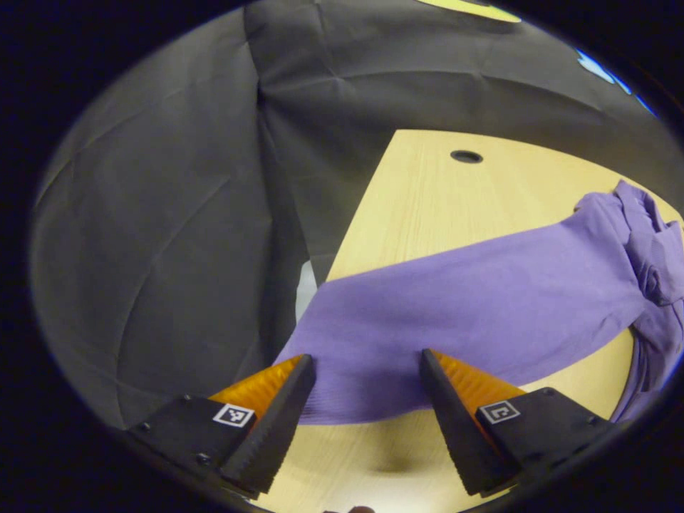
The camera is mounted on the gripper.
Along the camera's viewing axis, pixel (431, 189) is twenty-eight centimetres out.
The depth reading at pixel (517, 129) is thirty-four centimetres.
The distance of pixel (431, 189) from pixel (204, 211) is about fifty-five centimetres.
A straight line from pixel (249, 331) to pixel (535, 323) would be seventy-eight centimetres long.
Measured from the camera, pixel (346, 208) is eighty-one centimetres away.
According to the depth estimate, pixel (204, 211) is fifty-two centimetres from the camera.
